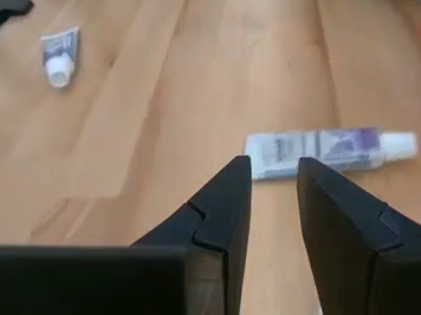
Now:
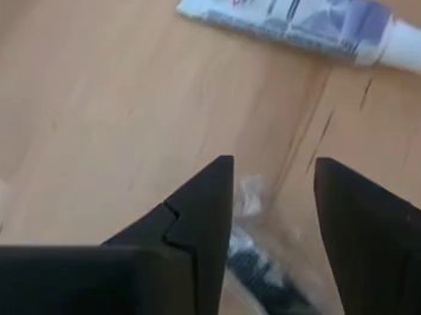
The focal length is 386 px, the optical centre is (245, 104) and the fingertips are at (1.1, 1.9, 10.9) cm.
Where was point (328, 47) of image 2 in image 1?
[350, 163]
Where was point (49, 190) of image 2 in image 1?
out of view
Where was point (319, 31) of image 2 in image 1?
[340, 155]
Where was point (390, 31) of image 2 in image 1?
[382, 139]
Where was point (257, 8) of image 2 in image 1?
[295, 158]
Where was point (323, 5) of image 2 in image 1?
[335, 140]
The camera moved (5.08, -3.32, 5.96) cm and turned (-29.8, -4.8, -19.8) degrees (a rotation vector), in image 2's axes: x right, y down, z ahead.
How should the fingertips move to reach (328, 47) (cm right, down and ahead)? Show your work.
In image 1: (350, 163)
Lens distortion: small
With the camera's turn undone = (350, 163) rotated by (29.8, 4.8, 19.8) degrees = (398, 0)
Disparity in x = 398 − 328 = 70 px
Pixels from centre = 398 − 245 = 153 px
Depth = (focal length × move right − pixels from centre × move ahead) / disparity = (386 × 5.08 − 153 × 5.96) / 70 = (1960.88 − 911.88) / 70 = 1049 / 70 = 15.0 cm
Right of the camera = (x − centre x) × depth / focal length = (328 − 245) × 15.0 / 386 = 3.2 cm
Down from the camera = (y − centre y) × depth / focal length = (47 − 104) × 15.0 / 386 = -2.2 cm
Offset = (right, down, depth) − fingertips = (3.2, -2.2, 15.0) − (1.1, 1.9, 10.9) = (2.1, -4.1, 4.1) cm
Between the fingers? no
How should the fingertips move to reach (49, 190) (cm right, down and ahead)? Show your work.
In image 1: out of view, so can't triangulate
Depth by eye ≈ 13.8 cm
Right of the camera = (x − centre x) × depth / focal length = (49 − 245) × 13.8 / 386 = -7.0 cm
Down from the camera = (y − centre y) × depth / focal length = (190 − 104) × 13.8 / 386 = 3.1 cm
Offset = (right, down, depth) − fingertips = (-7.0, 3.1, 13.8) − (1.1, 1.9, 10.9) = (-8.1, 1.2, 2.9) cm
Between the fingers? no
